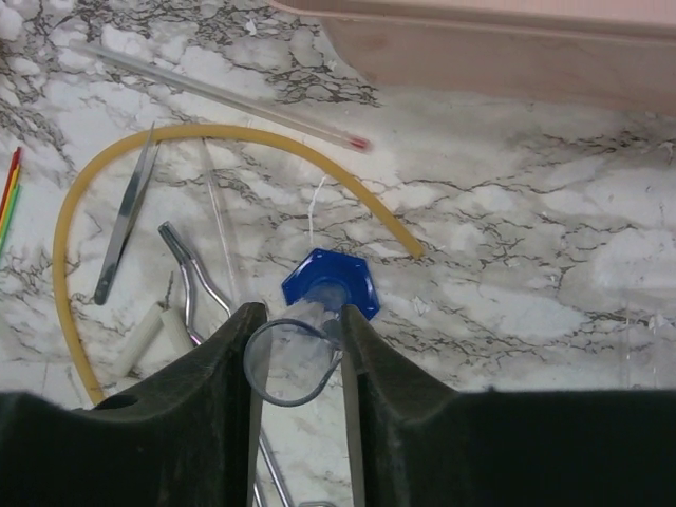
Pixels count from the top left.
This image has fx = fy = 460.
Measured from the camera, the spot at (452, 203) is 26cm away.
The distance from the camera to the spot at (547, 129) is 25cm.
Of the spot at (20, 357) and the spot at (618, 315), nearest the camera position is the spot at (618, 315).
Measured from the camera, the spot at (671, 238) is 24cm away.
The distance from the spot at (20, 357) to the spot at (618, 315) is 37cm.
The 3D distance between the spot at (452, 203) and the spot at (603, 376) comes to 12cm.
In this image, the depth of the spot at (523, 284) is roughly 26cm.
